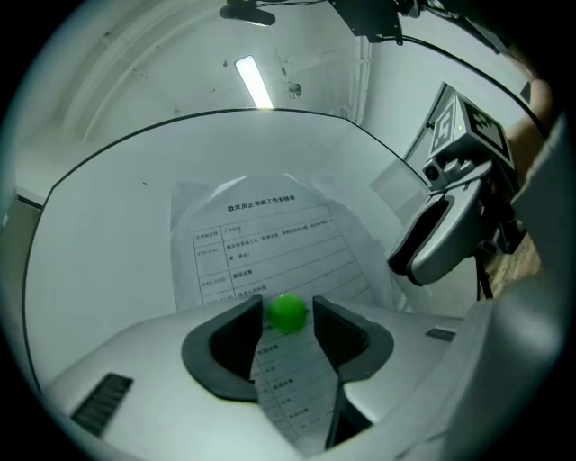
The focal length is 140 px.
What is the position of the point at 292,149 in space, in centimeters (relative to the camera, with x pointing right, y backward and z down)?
(0.8, -22.6, -14.5)

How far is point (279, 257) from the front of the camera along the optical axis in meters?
0.123

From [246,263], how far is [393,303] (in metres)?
0.168

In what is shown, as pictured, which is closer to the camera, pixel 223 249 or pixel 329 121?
pixel 223 249

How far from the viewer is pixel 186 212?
0.124 meters

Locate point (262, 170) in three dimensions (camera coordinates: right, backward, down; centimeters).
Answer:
(-3.5, -17.8, -8.2)

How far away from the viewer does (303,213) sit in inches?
6.06

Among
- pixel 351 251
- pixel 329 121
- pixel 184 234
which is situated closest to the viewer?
pixel 184 234

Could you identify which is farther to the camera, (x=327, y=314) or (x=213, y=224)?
(x=213, y=224)

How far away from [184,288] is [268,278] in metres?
0.073

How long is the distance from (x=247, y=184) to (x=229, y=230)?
66 mm

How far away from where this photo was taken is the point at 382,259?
14.8cm

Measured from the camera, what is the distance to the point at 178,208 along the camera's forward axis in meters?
0.124

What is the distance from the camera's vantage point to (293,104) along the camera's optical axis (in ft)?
5.855

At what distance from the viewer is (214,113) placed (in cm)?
26.6

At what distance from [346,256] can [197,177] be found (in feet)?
0.669

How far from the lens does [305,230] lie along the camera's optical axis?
0.470 feet

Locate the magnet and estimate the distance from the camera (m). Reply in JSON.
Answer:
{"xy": [289, 311], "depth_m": 0.093}
